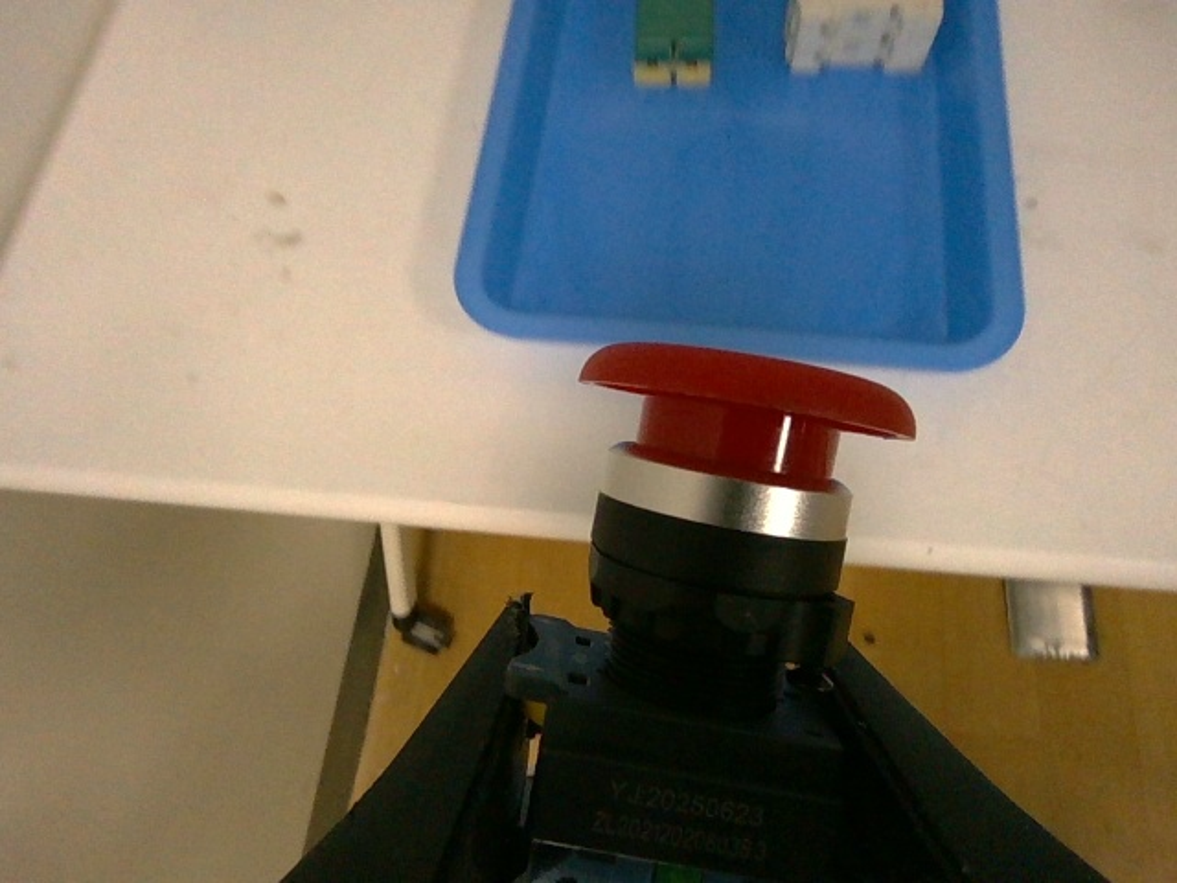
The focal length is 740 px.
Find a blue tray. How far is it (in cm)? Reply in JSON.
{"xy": [736, 241], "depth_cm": 39.3}
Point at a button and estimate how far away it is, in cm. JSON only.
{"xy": [736, 534], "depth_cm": 7.5}
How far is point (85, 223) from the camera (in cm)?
44.5
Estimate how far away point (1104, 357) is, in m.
0.359
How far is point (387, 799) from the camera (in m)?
0.065
